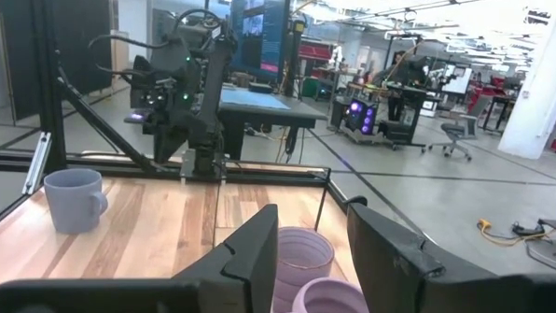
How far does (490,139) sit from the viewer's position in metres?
5.486

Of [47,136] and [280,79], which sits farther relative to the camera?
[280,79]

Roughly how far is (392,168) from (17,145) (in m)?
3.982

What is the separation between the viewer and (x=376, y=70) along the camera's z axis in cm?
514.7

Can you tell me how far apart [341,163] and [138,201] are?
3145mm

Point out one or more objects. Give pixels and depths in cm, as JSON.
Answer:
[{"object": "purple mugs", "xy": [305, 254], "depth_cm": 42.1}]

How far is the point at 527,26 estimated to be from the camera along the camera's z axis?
4730mm

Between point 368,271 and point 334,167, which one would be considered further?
point 334,167

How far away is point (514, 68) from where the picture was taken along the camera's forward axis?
16.535 ft

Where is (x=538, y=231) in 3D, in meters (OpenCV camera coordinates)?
(2.262, 0.647, 2.540)

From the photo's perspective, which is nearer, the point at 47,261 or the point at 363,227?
the point at 363,227

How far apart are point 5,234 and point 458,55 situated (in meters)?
6.084

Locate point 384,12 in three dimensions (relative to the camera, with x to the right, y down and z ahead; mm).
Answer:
(1779, -2390, 5016)

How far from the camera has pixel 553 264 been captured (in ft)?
7.165

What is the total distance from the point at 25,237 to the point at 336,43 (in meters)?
5.214

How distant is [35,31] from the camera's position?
2.061ft

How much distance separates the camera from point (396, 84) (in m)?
4.498

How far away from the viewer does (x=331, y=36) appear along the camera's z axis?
5.200 m
